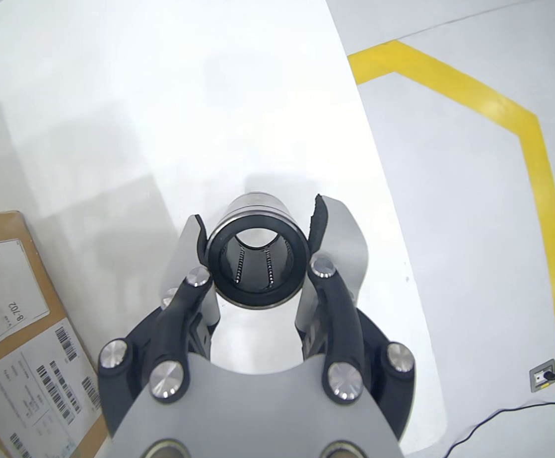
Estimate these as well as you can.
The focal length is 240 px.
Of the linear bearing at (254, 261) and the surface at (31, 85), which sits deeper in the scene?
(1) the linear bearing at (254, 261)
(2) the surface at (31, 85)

(2)

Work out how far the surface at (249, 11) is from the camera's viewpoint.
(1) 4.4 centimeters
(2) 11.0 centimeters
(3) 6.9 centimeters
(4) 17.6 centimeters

(4)

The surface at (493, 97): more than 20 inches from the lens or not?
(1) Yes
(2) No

(1)

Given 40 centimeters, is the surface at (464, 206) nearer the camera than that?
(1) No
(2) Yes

(1)

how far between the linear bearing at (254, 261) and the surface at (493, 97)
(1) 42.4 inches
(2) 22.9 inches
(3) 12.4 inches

(1)

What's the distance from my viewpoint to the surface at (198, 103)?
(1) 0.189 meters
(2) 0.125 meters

(1)

